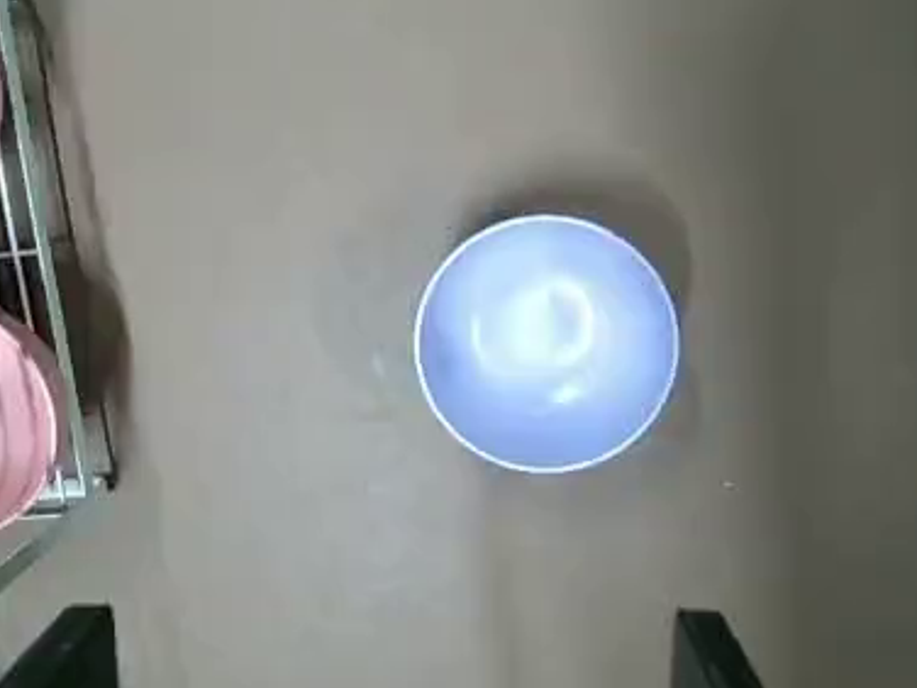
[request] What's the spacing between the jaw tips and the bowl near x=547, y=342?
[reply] 38.7 centimetres, roughly.
